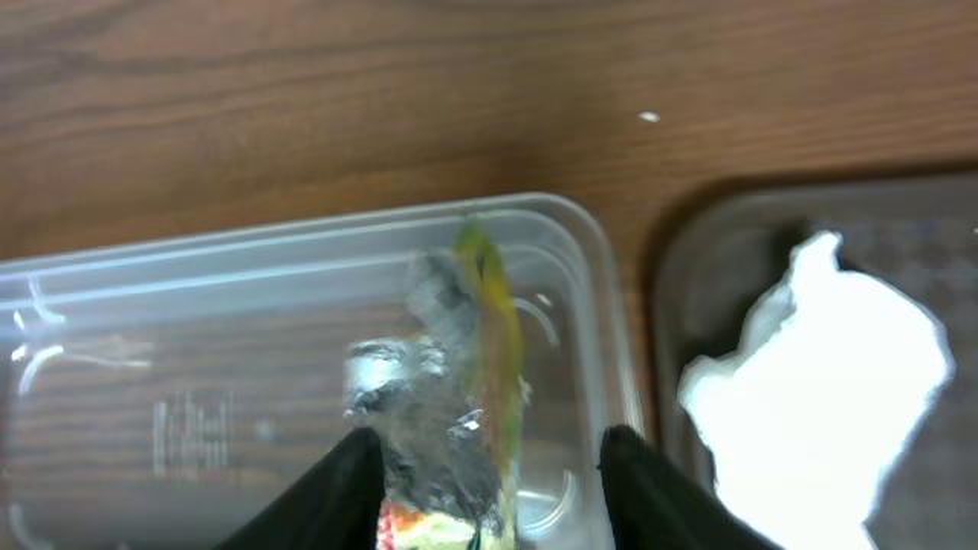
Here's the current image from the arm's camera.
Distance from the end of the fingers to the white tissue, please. 149 mm
